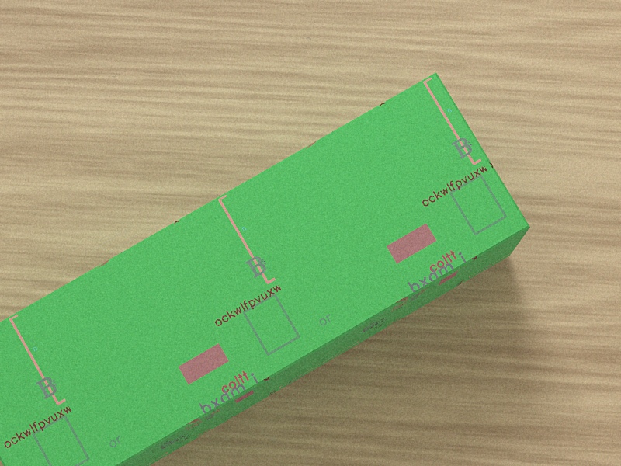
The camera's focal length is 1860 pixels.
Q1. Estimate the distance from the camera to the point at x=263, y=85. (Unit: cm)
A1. approximately 72.3cm

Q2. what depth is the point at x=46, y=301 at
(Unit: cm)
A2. approximately 63.7cm

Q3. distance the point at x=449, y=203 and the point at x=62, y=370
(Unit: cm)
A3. approximately 14.4cm

